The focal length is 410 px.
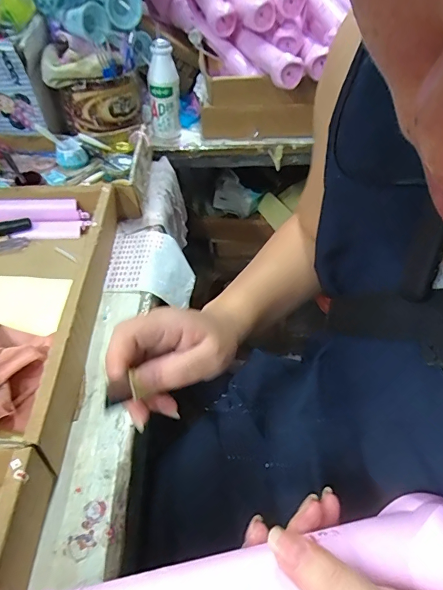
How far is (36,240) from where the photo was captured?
0.51 m

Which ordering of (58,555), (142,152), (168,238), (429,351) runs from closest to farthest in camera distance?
(429,351) → (58,555) → (168,238) → (142,152)

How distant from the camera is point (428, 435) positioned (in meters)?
0.23

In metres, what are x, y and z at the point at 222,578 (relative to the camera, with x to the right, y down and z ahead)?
(0.001, 0.135, 0.196)

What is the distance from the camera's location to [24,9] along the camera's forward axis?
60.7 centimetres

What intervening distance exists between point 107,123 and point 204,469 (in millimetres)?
542

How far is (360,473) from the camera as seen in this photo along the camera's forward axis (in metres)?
0.28

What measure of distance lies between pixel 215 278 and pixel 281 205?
0.24 m

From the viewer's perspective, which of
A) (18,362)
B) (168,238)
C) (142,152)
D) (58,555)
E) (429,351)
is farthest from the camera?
(142,152)

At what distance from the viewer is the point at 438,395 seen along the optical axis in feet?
0.73

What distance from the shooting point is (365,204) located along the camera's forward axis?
0.783ft

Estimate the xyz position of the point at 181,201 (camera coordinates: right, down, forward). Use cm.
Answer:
(-7.0, -16.5, 72.3)

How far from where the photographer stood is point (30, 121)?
631 mm

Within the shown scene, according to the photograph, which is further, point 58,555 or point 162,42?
point 162,42

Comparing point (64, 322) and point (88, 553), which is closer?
point (88, 553)

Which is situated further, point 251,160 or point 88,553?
point 251,160

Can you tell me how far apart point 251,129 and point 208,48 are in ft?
0.71

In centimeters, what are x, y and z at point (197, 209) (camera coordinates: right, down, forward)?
(-5.6, -20.0, 95.9)

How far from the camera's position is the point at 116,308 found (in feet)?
1.43

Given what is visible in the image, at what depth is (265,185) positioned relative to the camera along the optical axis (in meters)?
1.05

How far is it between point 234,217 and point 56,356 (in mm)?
729

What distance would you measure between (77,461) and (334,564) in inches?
8.29

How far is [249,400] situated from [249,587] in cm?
25.9
